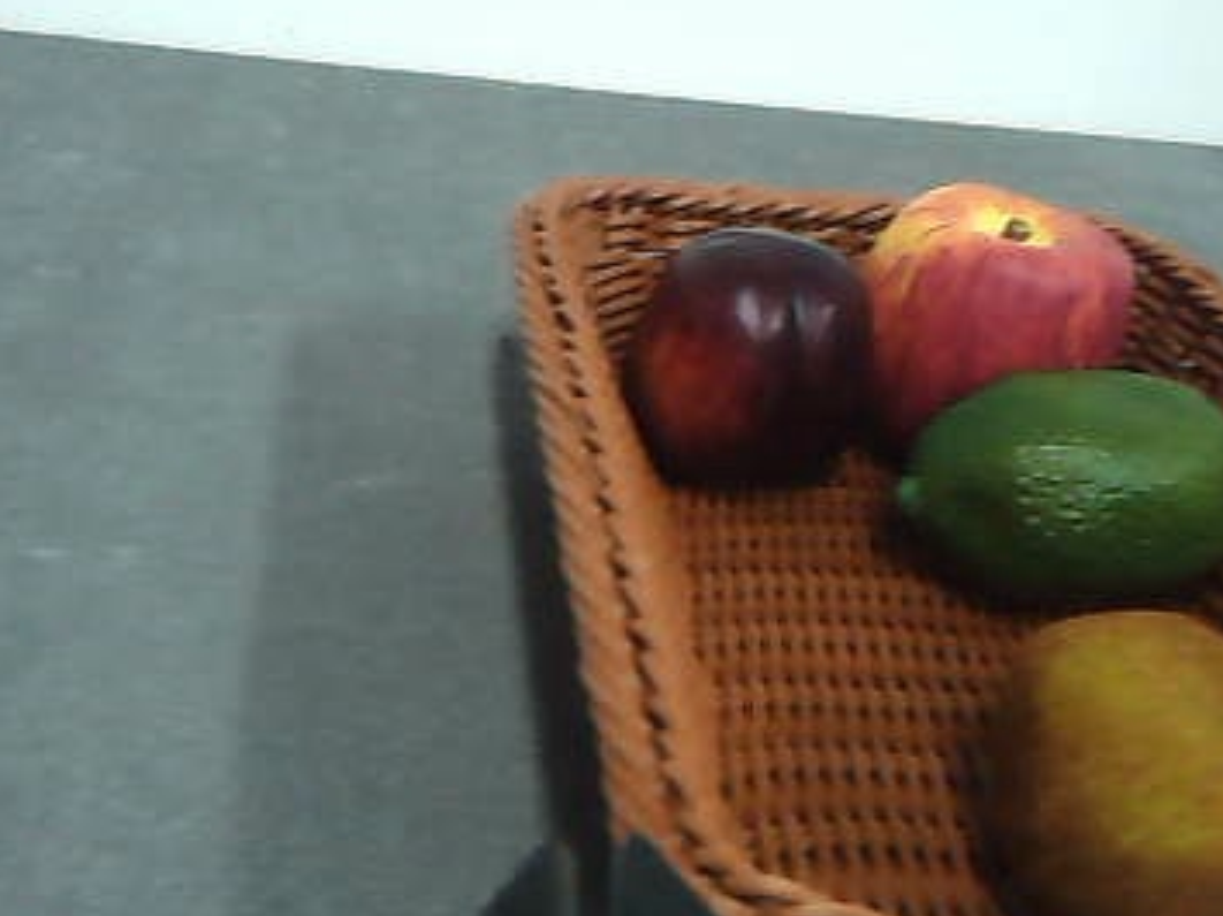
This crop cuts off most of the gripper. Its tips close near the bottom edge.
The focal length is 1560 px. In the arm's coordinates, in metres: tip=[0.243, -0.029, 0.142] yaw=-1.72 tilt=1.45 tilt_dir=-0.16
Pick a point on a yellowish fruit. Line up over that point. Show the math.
Yellowish fruit: at (1165, 772)
Spot straight below the gripper: below the picture
Offset right in the picture ≈ 0.102 m
Offset up in the picture ≈ 0.116 m
Picture right, in the arm's axes = (cos(yaw), sin(yaw)) = (cos(-1.72), sin(-1.72)) = (-0.149, -0.989)
Picture up, in the arm's axes = (-sin(yaw), cos(yaw)) = (0.989, -0.149)
Move = offset right × picture right + offset up × picture up = 0.102 × (-0.149, -0.989) + 0.116 × (0.989, -0.149) = (0.100, -0.118) m
New position = tip + move = (0.243, -0.029) + (0.100, -0.118) = (0.343, -0.147) m
Length of the move = √(0.100² + (-0.118)²) = 0.155 m
Lined up before the move (within 0.02 m)? 0.155 ≥ 0.02, so no
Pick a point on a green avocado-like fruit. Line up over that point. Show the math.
Green avocado-like fruit: at (1079, 482)
Spot straight below the gripper: below the picture
Offset right in the picture ≈ 0.112 m
Offset up in the picture ≈ 0.214 m
Picture right, in the arm's axes = (cos(yaw), sin(yaw)) = (cos(-1.72), sin(-1.72)) = (-0.149, -0.989)
Picture up, in the arm's axes = (-sin(yaw), cos(yaw)) = (0.989, -0.149)
Move = offset right × picture right + offset up × picture up = 0.112 × (-0.149, -0.989) + 0.214 × (0.989, -0.149) = (0.195, -0.143) m
New position = tip + move = (0.243, -0.029) + (0.195, -0.143) = (0.438, -0.172) m
Length of the move = √(0.195² + (-0.143)²) = 0.242 m
Lined up before the move (within 0.02 m)? 0.242 ≥ 0.02, so no
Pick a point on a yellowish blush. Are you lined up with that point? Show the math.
Yellowish blush: at (941, 222)
Spot straight below the gripper: below the picture
Offset right in the picture ≈ 0.090 m
Offset up in the picture ≈ 0.293 m
Picture right, in the arm's axes = (cos(yaw), sin(yaw)) = (cos(-1.72), sin(-1.72)) = (-0.149, -0.989)
Picture up, in the arm's axes = (-sin(yaw), cos(yaw)) = (0.989, -0.149)
Move = offset right × picture right + offset up × picture up = 0.090 × (-0.149, -0.989) + 0.293 × (0.989, -0.149) = (0.276, -0.133) m
New position = tip + move = (0.243, -0.029) + (0.276, -0.133) = (0.519, -0.162) m
Length of the move = √(0.276² + (-0.133)²) = 0.306 m
Lined up (within 0.02 m)? 0.306 ≥ 0.02, so no
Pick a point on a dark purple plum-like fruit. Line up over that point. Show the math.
Dark purple plum-like fruit: at (744, 357)
Spot straight below the gripper: below the picture
Offset right in the picture ≈ 0.040 m
Offset up in the picture ≈ 0.254 m
Picture right, in the arm's axes = (cos(yaw), sin(yaw)) = (cos(-1.72), sin(-1.72)) = (-0.149, -0.989)
Picture up, in the arm's axes = (-sin(yaw), cos(yaw)) = (0.989, -0.149)
Move = offset right × picture right + offset up × picture up = 0.040 × (-0.149, -0.989) + 0.254 × (0.989, -0.149) = (0.245, -0.077) m
New position = tip + move = (0.243, -0.029) + (0.245, -0.077) = (0.488, -0.106) m
Length of the move = √(0.245² + (-0.077)²) = 0.257 m
Lined up before the move (within 0.02 m)? 0.257 ≥ 0.02, so no
